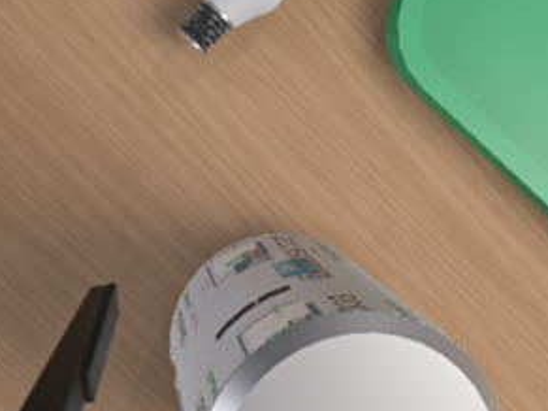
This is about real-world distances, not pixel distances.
| the spot at (247, 34) to the spot at (302, 295) straight line | 0.111 m |
| 3D distance between the spot at (162, 359) and the spot at (245, 361) | 0.112 m |
| the spot at (247, 34) depth value | 0.290 m |
| farther item, the spot at (302, 295) vs the spot at (19, 391) | the spot at (19, 391) |
| nearer item, the spot at (245, 361) vs the spot at (516, 308) | the spot at (245, 361) |
| Euclidean distance the spot at (516, 308) to the spot at (162, 125) | 0.146 m |
| the spot at (162, 359) z distance from camera | 0.301 m |
| distance camera to the spot at (162, 125) | 0.289 m |
